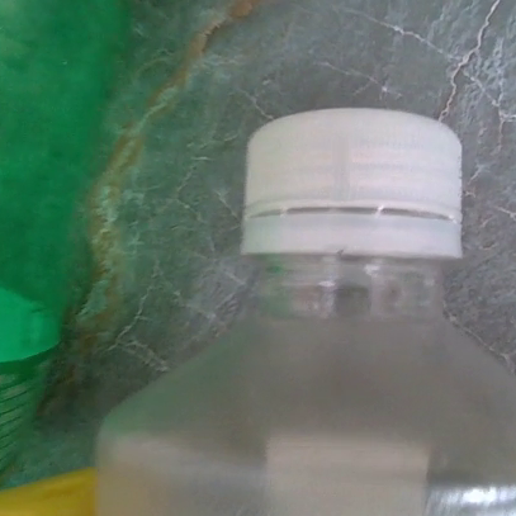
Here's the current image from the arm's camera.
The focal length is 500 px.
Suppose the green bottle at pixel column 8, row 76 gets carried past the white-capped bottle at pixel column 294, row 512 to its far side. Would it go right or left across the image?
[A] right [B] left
A
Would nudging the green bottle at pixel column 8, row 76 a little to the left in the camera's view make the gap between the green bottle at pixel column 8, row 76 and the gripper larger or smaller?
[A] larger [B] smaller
A
